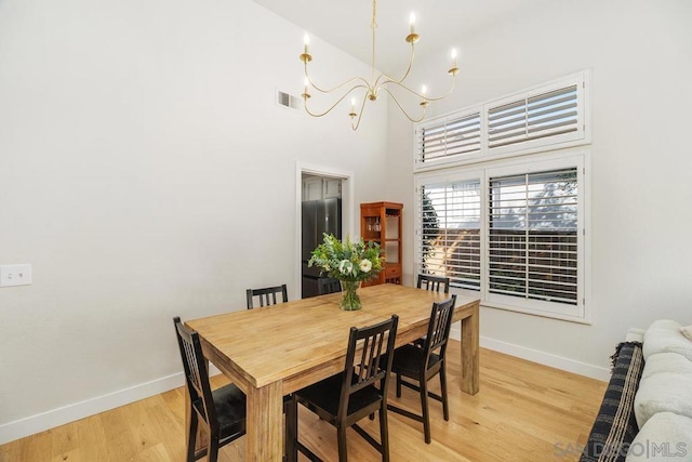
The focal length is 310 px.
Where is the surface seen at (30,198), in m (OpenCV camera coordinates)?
(-2.19, -0.23, 2.12)

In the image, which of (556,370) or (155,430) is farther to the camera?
(556,370)

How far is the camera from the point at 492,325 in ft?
11.9

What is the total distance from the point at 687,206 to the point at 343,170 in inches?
131

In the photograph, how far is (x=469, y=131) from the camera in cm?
378

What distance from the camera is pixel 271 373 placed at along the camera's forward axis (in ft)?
4.32

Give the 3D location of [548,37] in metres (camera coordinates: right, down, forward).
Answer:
(2.12, -2.03, 3.21)

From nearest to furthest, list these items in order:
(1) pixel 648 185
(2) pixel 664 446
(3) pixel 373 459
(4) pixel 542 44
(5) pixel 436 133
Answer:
(2) pixel 664 446
(3) pixel 373 459
(1) pixel 648 185
(4) pixel 542 44
(5) pixel 436 133

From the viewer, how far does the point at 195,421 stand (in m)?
1.73

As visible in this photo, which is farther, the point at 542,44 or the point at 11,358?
the point at 542,44

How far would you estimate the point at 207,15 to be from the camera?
2.92m

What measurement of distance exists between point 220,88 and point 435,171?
2.75 meters

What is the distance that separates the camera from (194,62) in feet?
9.34

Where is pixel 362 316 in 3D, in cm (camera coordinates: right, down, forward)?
(12, 60, 215)

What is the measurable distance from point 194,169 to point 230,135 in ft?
1.70

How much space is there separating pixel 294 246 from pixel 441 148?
230cm

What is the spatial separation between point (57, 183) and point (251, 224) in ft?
4.97

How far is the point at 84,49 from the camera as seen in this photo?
7.59 feet

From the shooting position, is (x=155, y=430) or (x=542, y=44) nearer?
(x=155, y=430)

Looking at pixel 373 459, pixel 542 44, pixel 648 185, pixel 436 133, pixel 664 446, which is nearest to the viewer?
pixel 664 446

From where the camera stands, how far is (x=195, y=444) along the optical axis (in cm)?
177

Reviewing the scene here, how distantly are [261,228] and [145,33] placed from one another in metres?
1.96

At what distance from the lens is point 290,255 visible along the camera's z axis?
355 cm
